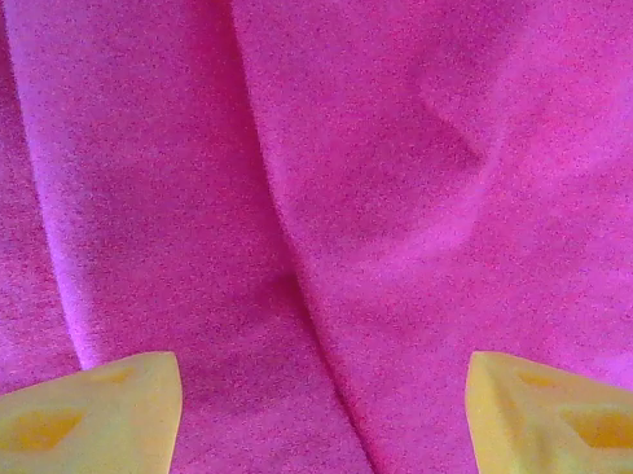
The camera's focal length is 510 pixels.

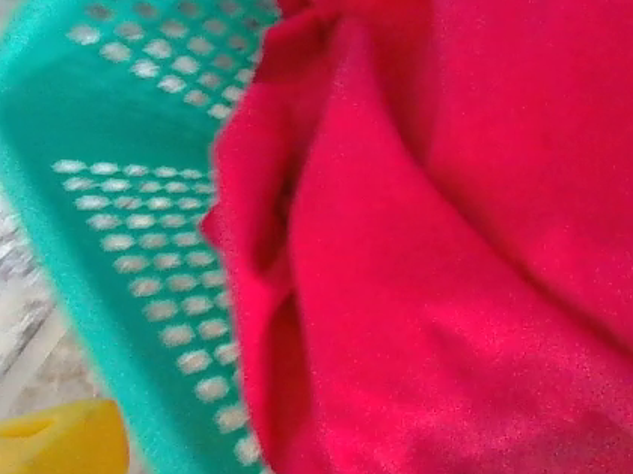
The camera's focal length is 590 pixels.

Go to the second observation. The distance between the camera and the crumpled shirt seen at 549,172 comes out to 12.7 centimetres.
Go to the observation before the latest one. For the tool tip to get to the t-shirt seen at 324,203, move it 0.0 centimetres right, 0.4 centimetres up and 6.4 centimetres forward.
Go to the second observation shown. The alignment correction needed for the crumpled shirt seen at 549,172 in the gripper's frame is 3.5 centimetres right and 2.4 centimetres up.
